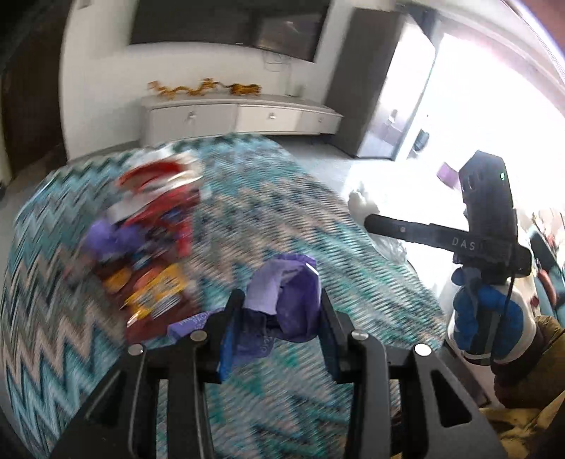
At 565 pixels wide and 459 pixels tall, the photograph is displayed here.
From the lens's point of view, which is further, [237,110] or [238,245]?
[237,110]

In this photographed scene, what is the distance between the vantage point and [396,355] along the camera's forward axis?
69 mm

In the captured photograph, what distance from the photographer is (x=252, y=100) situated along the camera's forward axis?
133.0cm

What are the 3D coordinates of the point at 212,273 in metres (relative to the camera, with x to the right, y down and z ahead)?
(-0.074, 0.039, 0.228)

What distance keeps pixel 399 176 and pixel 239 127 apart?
1.874m

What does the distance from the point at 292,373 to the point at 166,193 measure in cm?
21.8

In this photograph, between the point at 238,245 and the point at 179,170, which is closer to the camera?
the point at 179,170

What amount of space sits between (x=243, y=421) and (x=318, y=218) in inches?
11.64

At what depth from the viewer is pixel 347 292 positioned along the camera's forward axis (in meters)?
0.252

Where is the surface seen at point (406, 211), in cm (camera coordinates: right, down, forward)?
(105.3, -21.9, 157.3)

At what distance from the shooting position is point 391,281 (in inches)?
11.16

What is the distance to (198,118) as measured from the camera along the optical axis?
1189 millimetres

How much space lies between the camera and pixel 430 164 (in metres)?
3.236

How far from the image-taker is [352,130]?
1.947 meters

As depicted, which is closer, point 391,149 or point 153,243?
point 153,243

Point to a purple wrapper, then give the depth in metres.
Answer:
(282, 300), 0.105 metres

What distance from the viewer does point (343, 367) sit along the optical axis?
0.228 ft

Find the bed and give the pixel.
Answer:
(53, 335)

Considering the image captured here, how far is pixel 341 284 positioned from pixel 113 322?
0.263 metres
